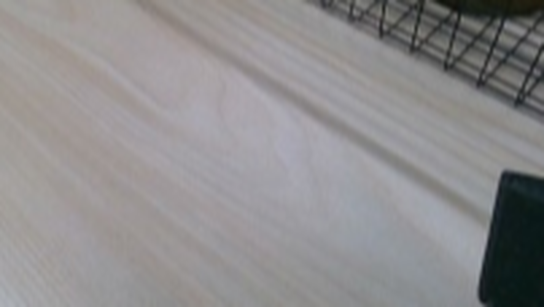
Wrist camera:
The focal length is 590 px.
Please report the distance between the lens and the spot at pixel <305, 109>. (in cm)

Estimated at 21.7 centimetres.

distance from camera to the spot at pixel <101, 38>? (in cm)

About 24.3 centimetres.

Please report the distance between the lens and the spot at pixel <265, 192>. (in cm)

Approximately 19.9 centimetres.

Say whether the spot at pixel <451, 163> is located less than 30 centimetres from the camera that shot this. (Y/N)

Y

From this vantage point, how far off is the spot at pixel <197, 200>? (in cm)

About 19.7 centimetres.

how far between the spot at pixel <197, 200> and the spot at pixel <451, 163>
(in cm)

Around 8.3 centimetres.

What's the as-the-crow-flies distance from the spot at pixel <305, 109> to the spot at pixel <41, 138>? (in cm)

That's roughly 10.0 centimetres.

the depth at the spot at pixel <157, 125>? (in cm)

21.6 centimetres.

